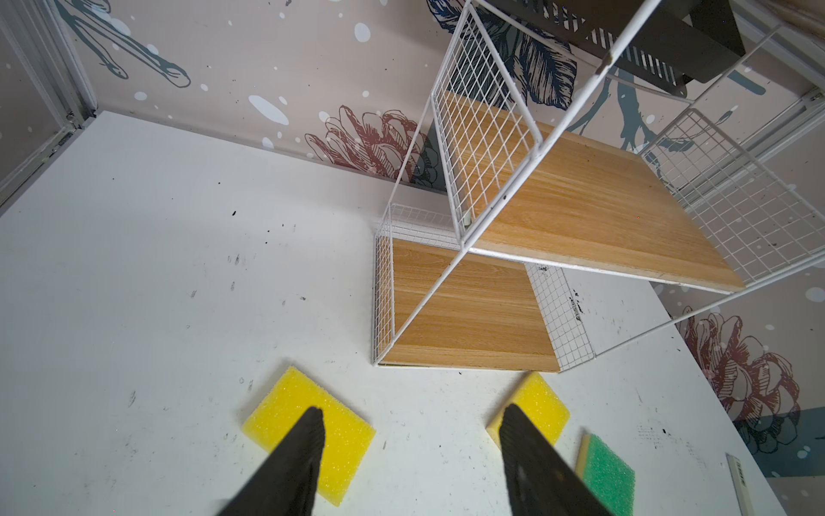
In order to be centred horizontally, the dark green sponge at x=608, y=477 would have to be shifted to the left.
to line up with the gripper, the yellow sponge at x=296, y=393 should go in the frame to the right.
The vertical direction in the image that takes the gripper away from the dark green sponge at x=608, y=477 is up.
